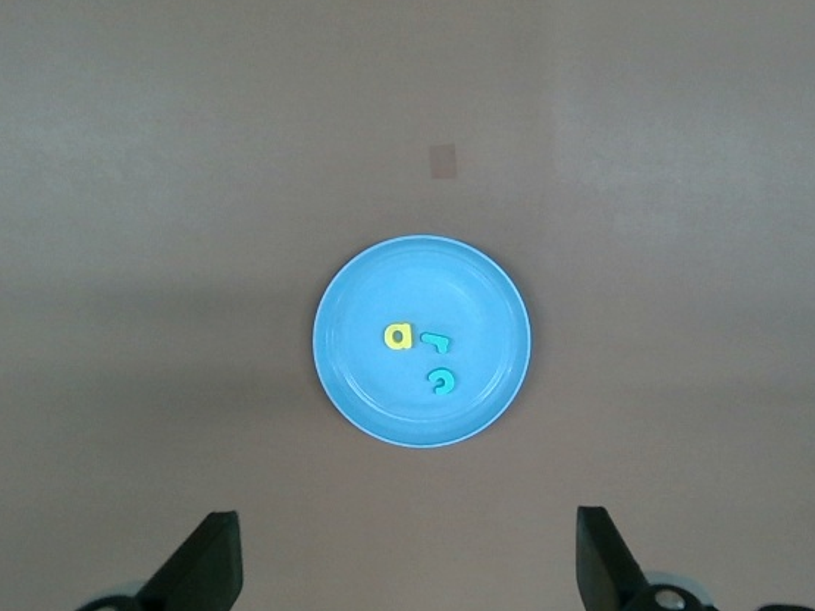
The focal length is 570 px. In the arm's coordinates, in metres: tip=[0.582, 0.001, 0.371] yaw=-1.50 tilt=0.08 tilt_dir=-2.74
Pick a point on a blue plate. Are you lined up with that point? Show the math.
Blue plate: pixel (422, 331)
Where the gripper would land: (427, 309)
Error right in the picture: about -0.005 m
Error up in the picture: about -0.021 m
Picture right, in the arm's axes = (cos(yaw), sin(yaw)) = (cos(-1.50), sin(-1.50)) = (0.071, -0.997)
Picture up, in the arm's axes = (-sin(yaw), cos(yaw)) = (0.997, 0.071)
Move = error right * picture right + error up * picture up = -0.005 * (0.071, -0.997) + (-0.021) * (0.997, 0.071) = (-0.021, 0.003) m
Goal = tip + move = (0.582, 0.001) + (-0.021, 0.003) = (0.561, 0.004) m
Distance to move = sqrt((-0.021)^2 + 0.003^2) = 0.021 m
Lined up (within 0.02 m)? 0.021 >= 0.02, so no
